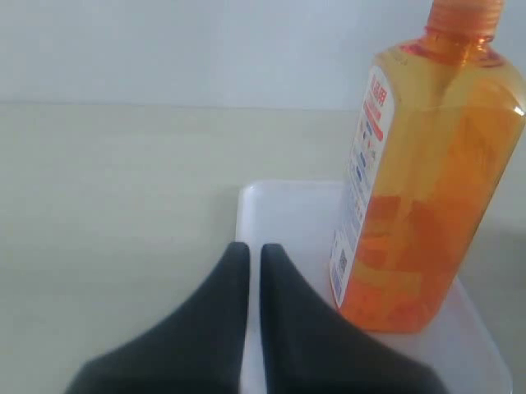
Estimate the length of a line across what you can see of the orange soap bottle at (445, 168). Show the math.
Real size: about 9.9 cm
Edge pixels: (351, 144), (498, 182)
Size in the image = sqrt((498 - 351)^2 + (182 - 144)^2) = 152 px
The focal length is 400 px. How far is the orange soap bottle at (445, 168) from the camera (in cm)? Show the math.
Distance from the camera = focal length * real size / size in the image = 400 * 9.9 / 152 = 26.1 cm
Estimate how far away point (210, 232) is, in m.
0.431
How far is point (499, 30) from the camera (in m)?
0.623
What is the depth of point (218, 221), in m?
0.448
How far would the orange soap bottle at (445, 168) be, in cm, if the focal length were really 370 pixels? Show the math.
Distance from the camera = focal length * real size / size in the image = 370 * 9.9 / 152 = 24.1 cm
